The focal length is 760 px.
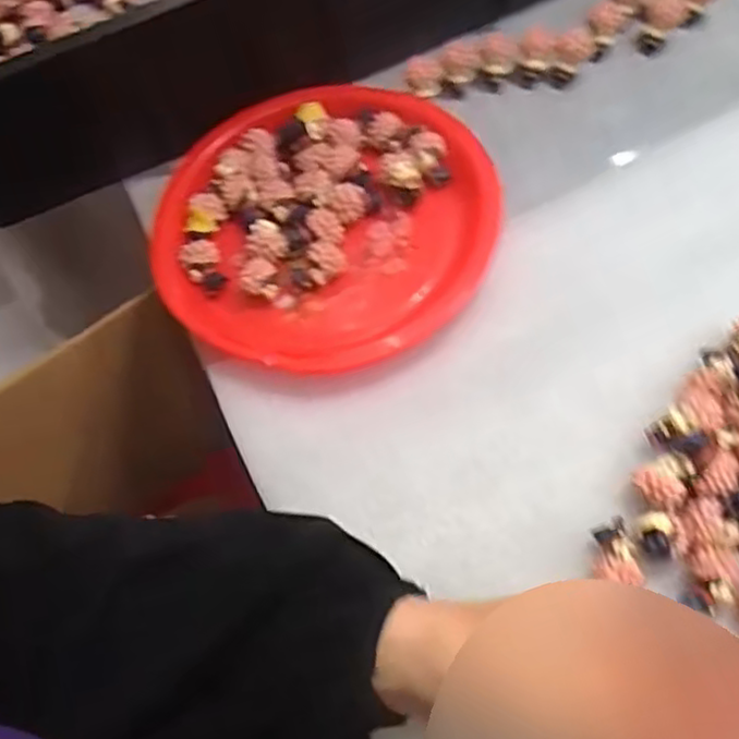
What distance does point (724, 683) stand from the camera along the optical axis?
0.822 ft

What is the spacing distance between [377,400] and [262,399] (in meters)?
0.058

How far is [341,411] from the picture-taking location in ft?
1.219

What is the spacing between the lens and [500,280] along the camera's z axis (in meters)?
0.390

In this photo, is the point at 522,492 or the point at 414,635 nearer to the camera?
the point at 414,635

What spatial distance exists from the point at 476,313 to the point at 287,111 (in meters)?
0.168

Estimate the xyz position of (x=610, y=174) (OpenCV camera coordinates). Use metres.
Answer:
(0.132, -0.106, 0.415)

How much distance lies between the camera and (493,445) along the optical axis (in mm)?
354

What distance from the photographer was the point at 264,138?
43.1 centimetres

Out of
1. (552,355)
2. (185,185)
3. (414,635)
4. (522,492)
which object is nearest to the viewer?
(414,635)

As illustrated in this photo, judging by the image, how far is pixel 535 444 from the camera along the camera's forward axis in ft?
1.156

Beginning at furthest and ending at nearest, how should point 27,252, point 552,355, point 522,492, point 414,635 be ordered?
point 27,252
point 552,355
point 522,492
point 414,635

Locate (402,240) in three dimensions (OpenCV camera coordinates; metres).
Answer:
(0.018, -0.069, 0.407)

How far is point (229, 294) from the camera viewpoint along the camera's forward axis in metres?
0.402

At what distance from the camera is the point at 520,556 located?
1.078 ft

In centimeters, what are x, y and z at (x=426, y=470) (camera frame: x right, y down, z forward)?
(2.6, 4.6, 35.0)

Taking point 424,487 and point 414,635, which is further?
point 424,487

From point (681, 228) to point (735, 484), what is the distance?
0.147 meters

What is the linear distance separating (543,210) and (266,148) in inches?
6.20

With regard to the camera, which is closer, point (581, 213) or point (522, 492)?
point (522, 492)

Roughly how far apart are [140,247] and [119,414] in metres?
0.202

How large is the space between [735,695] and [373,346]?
0.681 ft

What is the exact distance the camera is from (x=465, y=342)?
380 millimetres
